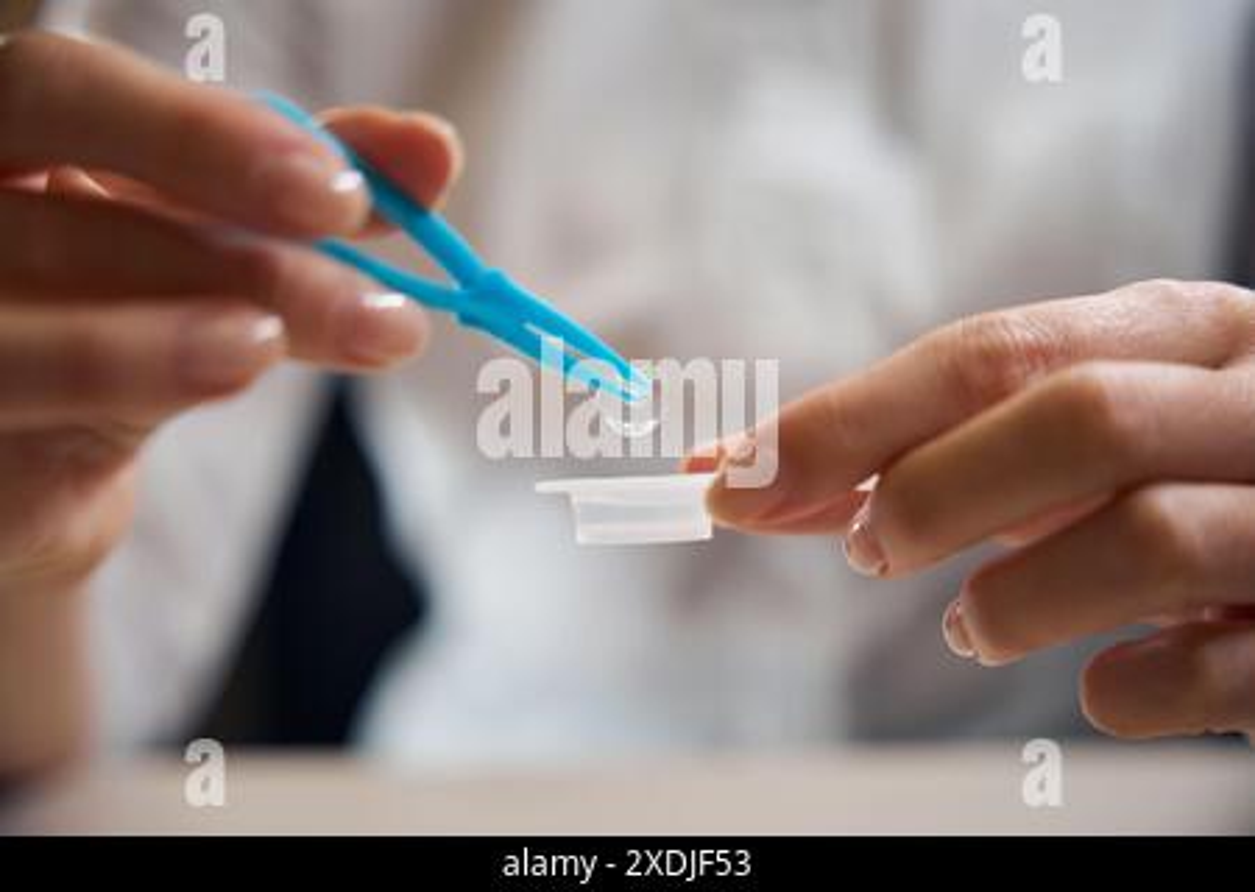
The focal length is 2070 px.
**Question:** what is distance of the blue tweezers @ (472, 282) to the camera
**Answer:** around 8.8 inches

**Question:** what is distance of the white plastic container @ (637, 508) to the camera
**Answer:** around 9.5 inches

